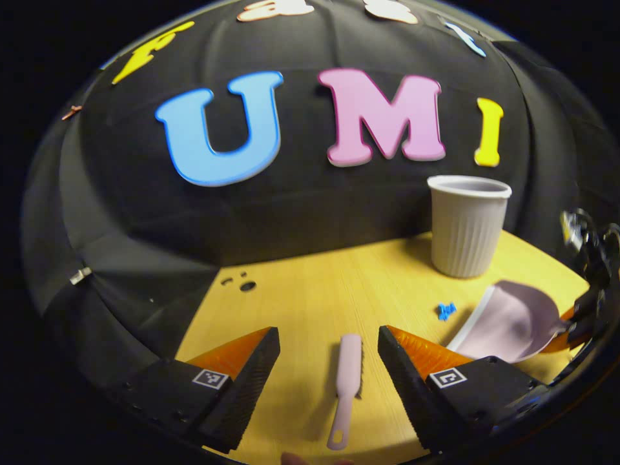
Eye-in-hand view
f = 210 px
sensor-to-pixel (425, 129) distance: 448 mm
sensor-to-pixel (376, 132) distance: 462 mm
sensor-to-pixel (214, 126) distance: 434 mm
